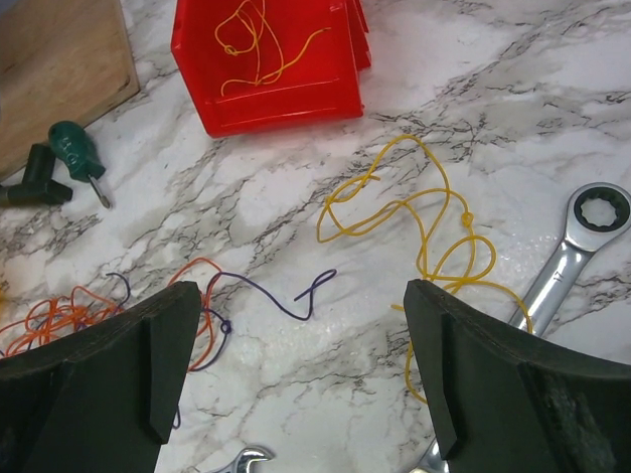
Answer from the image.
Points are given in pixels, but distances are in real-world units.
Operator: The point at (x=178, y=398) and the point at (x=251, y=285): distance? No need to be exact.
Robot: approximately 167 mm
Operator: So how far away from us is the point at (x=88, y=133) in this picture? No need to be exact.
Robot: approximately 390 mm
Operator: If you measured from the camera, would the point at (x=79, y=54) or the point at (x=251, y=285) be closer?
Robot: the point at (x=251, y=285)
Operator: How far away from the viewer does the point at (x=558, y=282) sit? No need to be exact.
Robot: approximately 218 mm
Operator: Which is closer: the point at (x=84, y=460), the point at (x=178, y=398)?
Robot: the point at (x=84, y=460)
